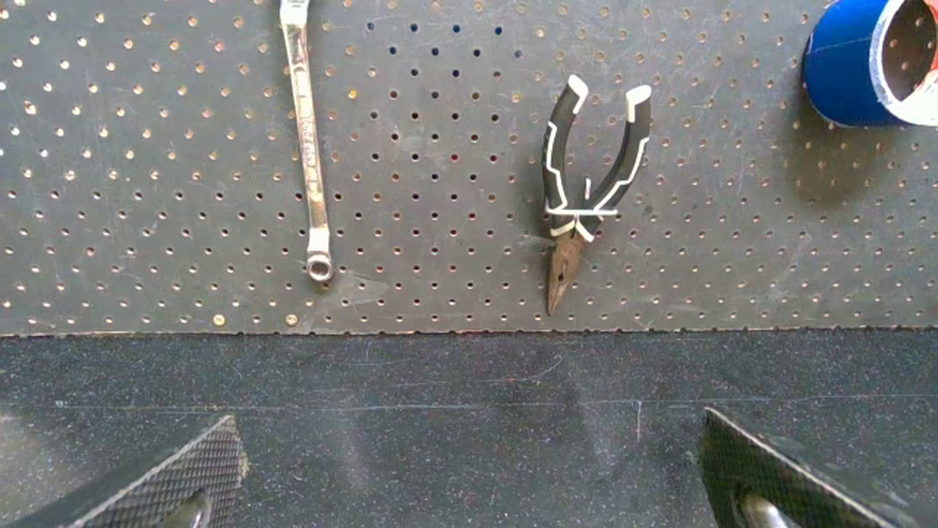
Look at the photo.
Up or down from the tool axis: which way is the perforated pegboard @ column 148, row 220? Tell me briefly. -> Move the gripper down.
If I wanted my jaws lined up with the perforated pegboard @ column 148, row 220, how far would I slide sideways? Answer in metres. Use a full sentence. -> The side offset from the fingertips to the perforated pegboard @ column 148, row 220 works out to 0.223 m to the left.
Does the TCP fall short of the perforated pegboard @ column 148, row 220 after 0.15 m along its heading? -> yes
